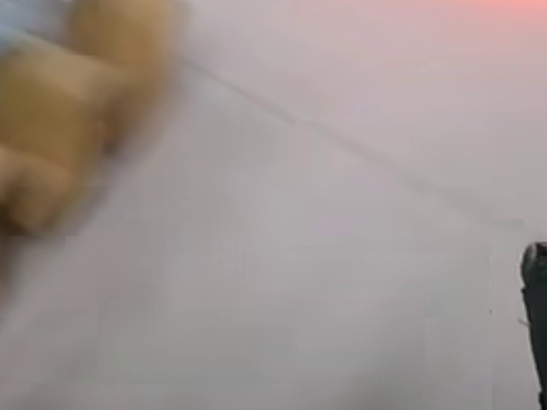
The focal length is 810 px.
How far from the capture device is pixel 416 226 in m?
0.246

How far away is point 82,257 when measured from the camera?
0.216 m

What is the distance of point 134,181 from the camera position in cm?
24.2

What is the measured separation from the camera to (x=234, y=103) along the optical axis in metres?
0.276

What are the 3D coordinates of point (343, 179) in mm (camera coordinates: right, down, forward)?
(21, -8, 257)

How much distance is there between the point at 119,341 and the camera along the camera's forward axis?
0.642 feet

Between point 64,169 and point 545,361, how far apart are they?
138 mm

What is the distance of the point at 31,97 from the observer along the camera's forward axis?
203 millimetres

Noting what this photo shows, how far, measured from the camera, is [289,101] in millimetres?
283

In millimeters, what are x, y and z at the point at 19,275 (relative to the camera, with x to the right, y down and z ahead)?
(-67, 19, 208)

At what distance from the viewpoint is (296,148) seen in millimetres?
265

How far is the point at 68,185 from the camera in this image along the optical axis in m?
0.209

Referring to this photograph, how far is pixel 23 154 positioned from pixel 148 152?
0.055 metres

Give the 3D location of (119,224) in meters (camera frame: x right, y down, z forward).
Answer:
(-0.044, 0.005, 0.227)

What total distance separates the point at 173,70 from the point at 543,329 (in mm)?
204
